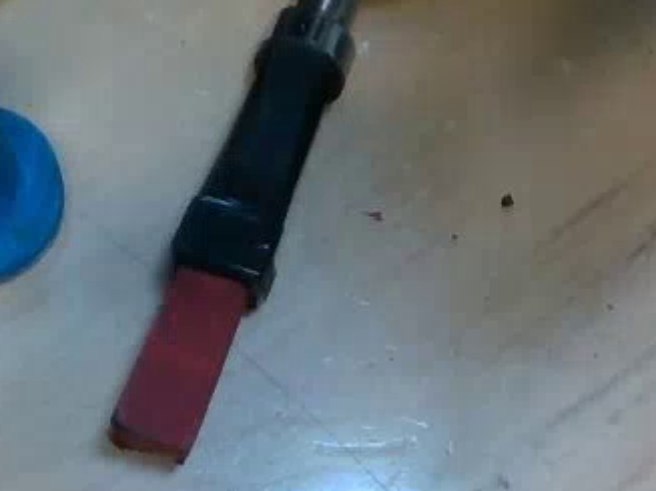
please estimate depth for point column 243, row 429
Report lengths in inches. Around 12.6 in.
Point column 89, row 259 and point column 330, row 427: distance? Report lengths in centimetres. I'd say 8.0 cm.
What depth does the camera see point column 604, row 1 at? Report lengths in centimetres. Point column 604, row 1 sits about 38.1 cm away.
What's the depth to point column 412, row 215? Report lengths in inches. That's 13.7 in.
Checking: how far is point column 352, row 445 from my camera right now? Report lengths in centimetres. It's about 32.3 cm away.
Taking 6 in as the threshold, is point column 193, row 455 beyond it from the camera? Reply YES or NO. YES
